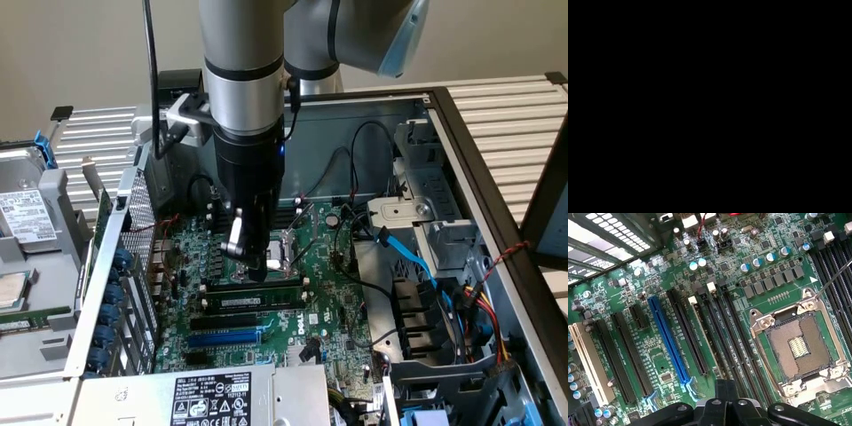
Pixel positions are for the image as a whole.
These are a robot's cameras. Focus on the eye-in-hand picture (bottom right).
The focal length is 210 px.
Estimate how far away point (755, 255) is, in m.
0.207
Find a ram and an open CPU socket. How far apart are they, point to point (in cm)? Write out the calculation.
Ram: pixel (707, 333), depth ≈ 20.6 cm
Open CPU socket: pixel (800, 343), depth ≈ 20.5 cm
Gap across the image ≈ 9.2 cm
Depth gap = 20.6 - 20.5 = 0.1 cm
Distance = sqrt(gap across the image^2 + depth gap^2) = sqrt(9.2^2 + 0.1^2) = 9.2 cm
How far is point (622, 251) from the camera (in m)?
0.187
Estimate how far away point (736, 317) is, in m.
0.202
